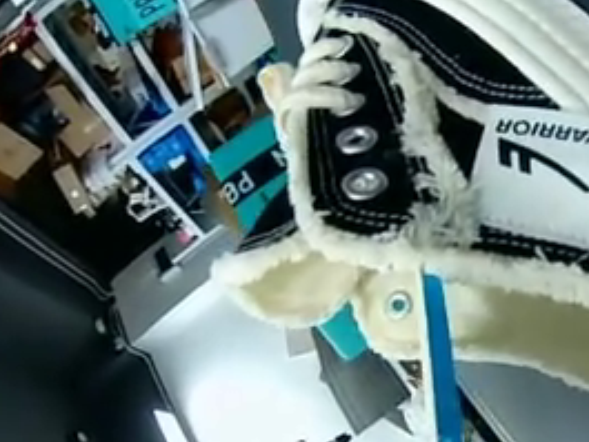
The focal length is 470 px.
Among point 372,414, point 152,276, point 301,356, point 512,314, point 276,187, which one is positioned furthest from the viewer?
point 152,276

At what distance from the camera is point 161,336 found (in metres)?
3.23

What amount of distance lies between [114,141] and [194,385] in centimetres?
170.0

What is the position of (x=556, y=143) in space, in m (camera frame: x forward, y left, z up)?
(0.105, -0.065, 0.023)

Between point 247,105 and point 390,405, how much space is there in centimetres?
195.0

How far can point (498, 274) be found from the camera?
10.0cm

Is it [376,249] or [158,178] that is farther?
[158,178]

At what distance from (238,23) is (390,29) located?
1.42 m

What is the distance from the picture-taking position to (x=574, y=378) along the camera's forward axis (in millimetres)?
132

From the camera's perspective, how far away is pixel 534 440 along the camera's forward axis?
1.599 ft

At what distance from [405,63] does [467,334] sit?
101 mm

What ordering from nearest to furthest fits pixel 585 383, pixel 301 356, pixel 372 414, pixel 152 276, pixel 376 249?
pixel 376 249 → pixel 585 383 → pixel 372 414 → pixel 301 356 → pixel 152 276

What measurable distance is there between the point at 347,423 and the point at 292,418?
370 millimetres

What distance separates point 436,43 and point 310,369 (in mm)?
2933

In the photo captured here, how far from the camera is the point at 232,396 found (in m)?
2.96

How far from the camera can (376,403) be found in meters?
2.58

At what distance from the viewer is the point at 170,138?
2.52 m

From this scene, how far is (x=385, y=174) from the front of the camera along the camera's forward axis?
12.3 cm

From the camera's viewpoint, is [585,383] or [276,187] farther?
[276,187]

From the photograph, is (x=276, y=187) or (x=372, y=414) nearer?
(x=276, y=187)

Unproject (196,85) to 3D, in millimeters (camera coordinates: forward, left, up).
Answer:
(1552, 357, 467)

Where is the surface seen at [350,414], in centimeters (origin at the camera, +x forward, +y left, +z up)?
(261.7, -30.1, -114.9)

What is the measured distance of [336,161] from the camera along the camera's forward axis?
0.429ft
